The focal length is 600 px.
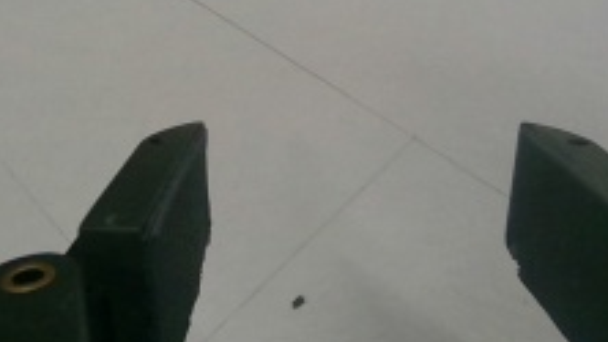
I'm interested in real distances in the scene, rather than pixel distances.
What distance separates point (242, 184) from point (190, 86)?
0.155ft

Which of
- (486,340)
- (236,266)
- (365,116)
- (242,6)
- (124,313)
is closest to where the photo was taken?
(124,313)

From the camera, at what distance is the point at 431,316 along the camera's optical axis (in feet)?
0.482

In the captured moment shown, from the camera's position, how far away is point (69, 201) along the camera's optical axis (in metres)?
0.183

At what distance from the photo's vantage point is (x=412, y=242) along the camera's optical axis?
15.9cm

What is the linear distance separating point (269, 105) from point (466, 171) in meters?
0.066

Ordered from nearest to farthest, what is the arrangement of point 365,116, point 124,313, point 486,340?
point 124,313, point 486,340, point 365,116

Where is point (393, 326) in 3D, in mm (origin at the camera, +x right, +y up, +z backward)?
(22, -38, -147)

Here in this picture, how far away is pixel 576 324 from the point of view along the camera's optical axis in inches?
3.31

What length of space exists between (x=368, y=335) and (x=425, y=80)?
8.4cm

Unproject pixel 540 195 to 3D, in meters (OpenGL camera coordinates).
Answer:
(0.036, -0.004, -0.092)

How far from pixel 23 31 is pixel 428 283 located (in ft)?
0.610

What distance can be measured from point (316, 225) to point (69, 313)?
4.25 inches

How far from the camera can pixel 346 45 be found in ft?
0.667

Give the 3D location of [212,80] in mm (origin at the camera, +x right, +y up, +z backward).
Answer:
(-31, 31, -203)

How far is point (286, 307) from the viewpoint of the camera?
0.154 metres

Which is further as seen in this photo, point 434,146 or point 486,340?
point 434,146

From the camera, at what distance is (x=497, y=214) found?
159mm

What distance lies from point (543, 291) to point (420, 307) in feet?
0.190

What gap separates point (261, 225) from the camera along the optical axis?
169 millimetres

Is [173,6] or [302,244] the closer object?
[302,244]

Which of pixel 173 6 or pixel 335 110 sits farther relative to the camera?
pixel 173 6

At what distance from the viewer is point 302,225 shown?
6.57 inches
